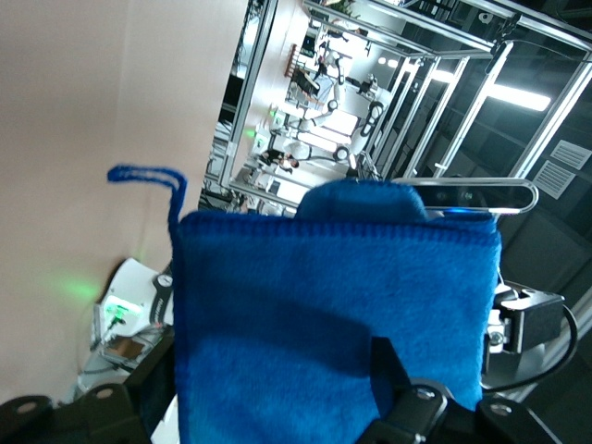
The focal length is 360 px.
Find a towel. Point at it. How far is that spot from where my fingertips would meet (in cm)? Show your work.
Where the fingertips would meet: pixel (276, 361), depth ~ 16.4 cm
Towel: pixel (284, 301), depth ~ 14.1 cm
Forward = object depth - fingertip depth = 14.1 - 16.4 = -2.3 cm
Right of the fingertips ~ 0.5 cm
Down from the fingertips ~ -3.3 cm
Straight-line distance = sqrt(forward**2 + right**2 + down**2) = sqrt((-2.3)**2 + 0.5**2 + (-3.3)**2) = 4.1 cm
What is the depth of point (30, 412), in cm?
10.0
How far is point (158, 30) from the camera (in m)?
0.69
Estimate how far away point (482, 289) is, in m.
0.15
